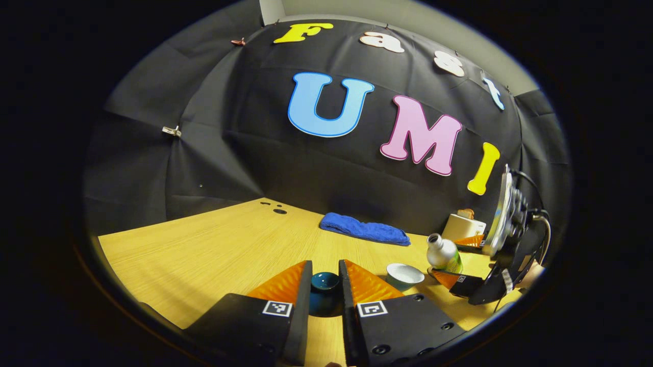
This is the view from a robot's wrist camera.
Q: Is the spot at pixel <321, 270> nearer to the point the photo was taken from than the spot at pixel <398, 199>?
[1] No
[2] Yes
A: 2
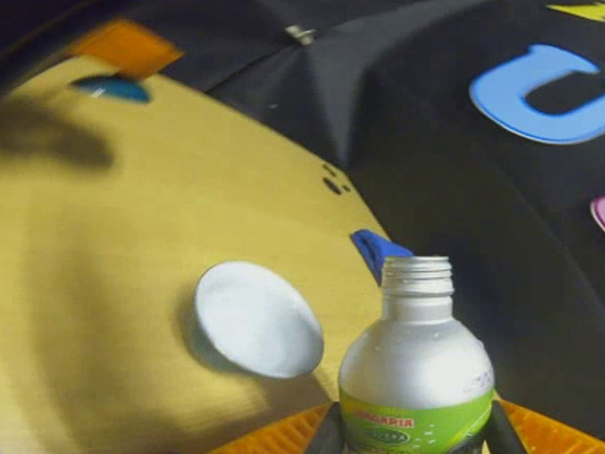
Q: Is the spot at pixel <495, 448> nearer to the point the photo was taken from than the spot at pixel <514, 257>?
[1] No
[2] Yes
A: 2
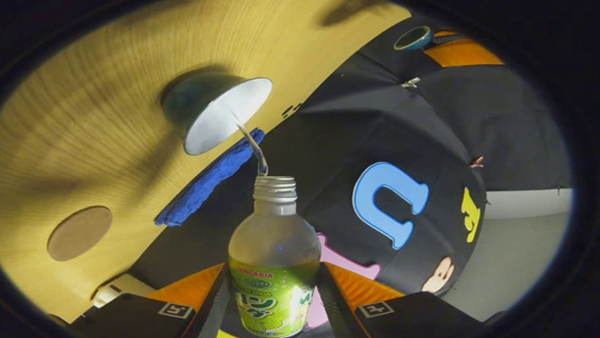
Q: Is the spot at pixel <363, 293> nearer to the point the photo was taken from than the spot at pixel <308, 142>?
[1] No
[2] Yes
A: 2
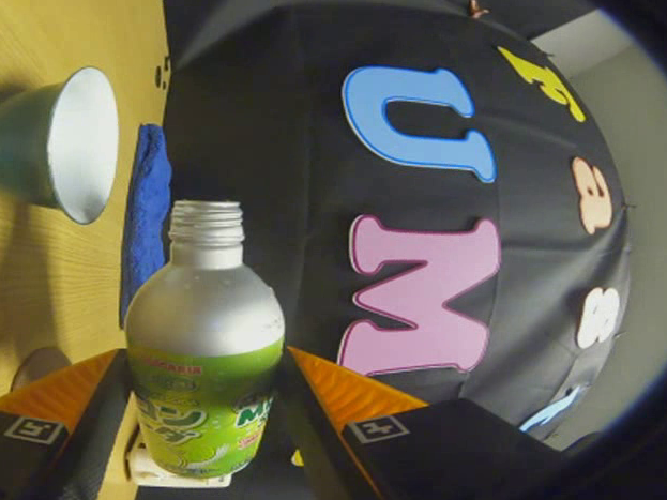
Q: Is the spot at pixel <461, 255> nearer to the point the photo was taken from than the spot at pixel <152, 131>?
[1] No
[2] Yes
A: 1
